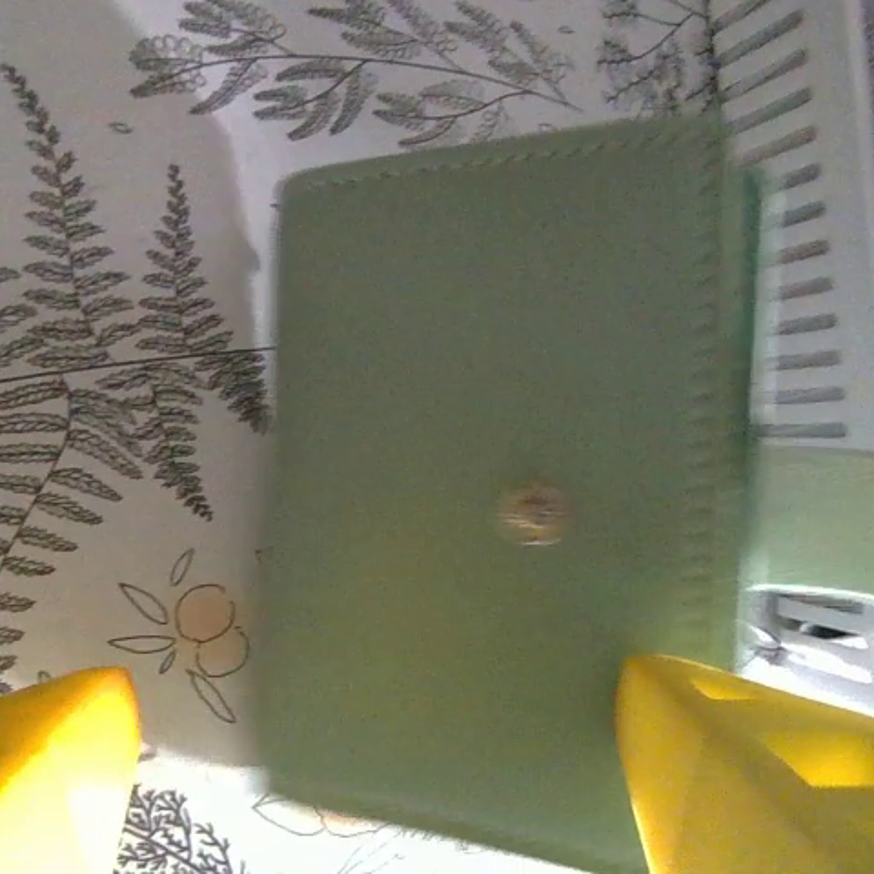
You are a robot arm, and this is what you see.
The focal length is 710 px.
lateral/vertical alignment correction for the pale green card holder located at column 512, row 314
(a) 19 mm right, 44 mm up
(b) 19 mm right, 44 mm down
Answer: (a)
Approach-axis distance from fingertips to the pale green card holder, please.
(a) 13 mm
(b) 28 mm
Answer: (b)
